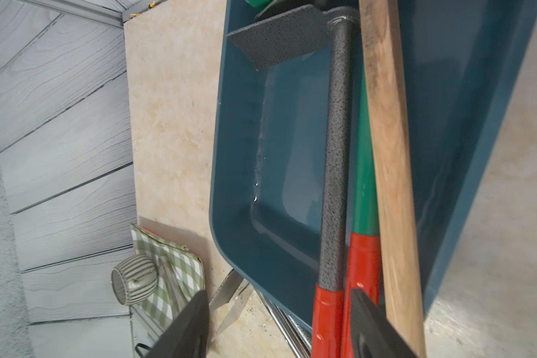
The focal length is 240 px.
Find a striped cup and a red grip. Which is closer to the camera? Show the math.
Striped cup: pixel (135, 279), depth ≈ 51.7 cm
Red grip: pixel (329, 319), depth ≈ 19.1 cm
Comparison: 19.1 < 51.7
Answer: red grip
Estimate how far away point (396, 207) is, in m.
0.150
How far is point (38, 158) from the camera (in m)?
0.530
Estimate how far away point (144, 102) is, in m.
0.570
